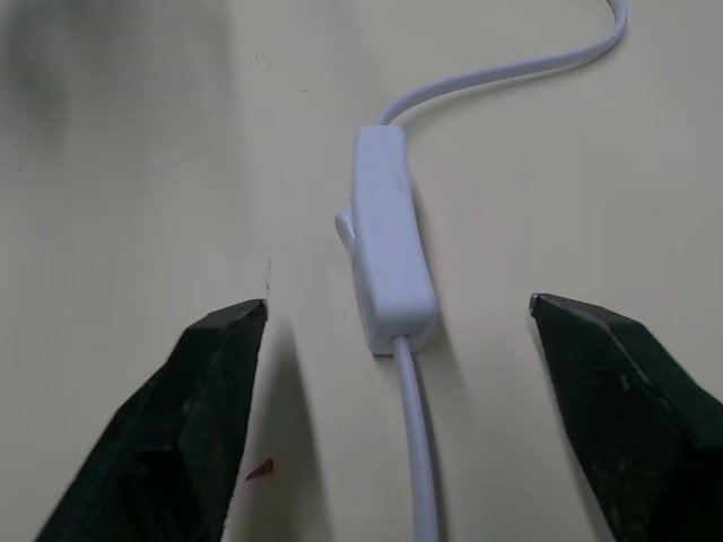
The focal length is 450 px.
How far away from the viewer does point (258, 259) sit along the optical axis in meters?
0.132

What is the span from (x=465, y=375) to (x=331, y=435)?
36 millimetres

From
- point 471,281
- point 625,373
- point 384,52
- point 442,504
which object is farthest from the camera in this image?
point 384,52

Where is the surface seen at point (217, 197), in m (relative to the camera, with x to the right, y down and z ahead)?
(-0.045, -0.024, 0.145)

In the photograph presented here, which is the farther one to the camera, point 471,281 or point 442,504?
point 471,281

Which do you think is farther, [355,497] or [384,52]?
[384,52]

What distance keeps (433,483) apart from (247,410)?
4.7 centimetres

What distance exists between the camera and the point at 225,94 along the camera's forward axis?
0.171 m

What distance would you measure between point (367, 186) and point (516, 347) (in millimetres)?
56

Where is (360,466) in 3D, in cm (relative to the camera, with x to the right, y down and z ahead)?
(0.1, 4.6, 10.3)

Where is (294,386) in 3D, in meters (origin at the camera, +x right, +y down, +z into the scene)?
(-0.015, 0.029, 0.112)

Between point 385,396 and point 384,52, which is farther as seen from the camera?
point 384,52

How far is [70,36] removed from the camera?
191 millimetres

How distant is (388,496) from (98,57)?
0.656ft

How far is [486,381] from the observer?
0.365ft

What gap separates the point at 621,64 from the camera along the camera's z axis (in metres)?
0.173

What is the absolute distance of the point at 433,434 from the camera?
10.6cm

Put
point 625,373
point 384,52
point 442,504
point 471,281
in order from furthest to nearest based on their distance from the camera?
1. point 384,52
2. point 471,281
3. point 442,504
4. point 625,373

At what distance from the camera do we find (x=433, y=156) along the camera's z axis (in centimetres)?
14.9

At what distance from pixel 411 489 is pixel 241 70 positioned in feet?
0.532

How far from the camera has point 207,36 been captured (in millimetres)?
190

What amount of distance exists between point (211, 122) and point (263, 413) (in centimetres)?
10.9

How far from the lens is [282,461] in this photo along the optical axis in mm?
104
